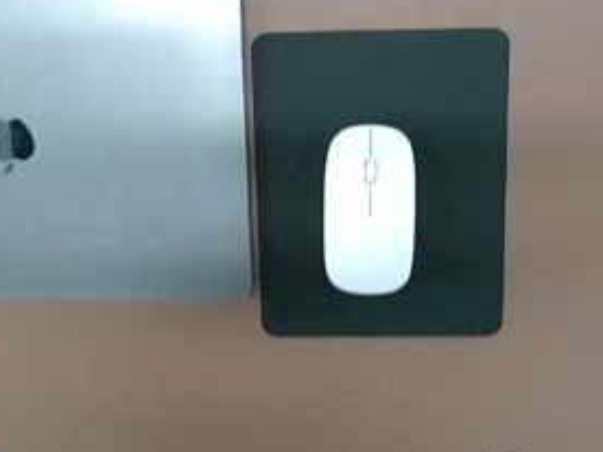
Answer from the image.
the spot at pixel (577, 44) camera range ... 52.2cm
the spot at pixel (339, 138) z distance from camera ... 54.2cm
the spot at pixel (455, 217) ↔ the spot at pixel (527, 210) distance ... 4.7cm
